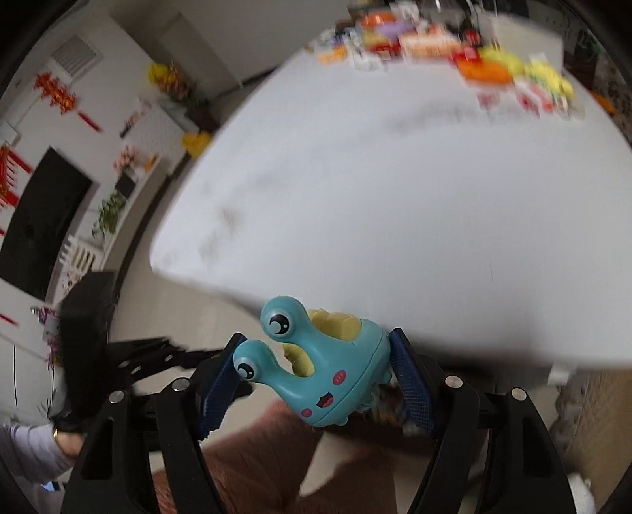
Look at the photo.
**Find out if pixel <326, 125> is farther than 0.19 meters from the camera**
yes

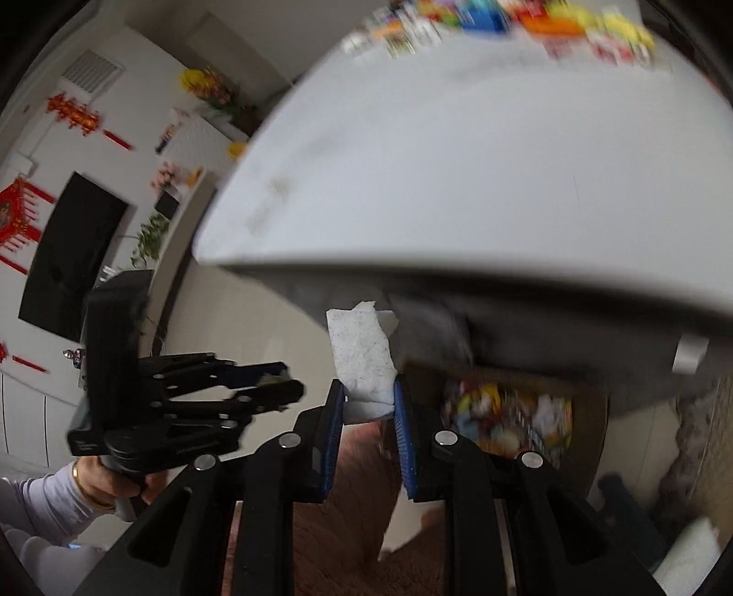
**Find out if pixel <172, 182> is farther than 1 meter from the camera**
yes

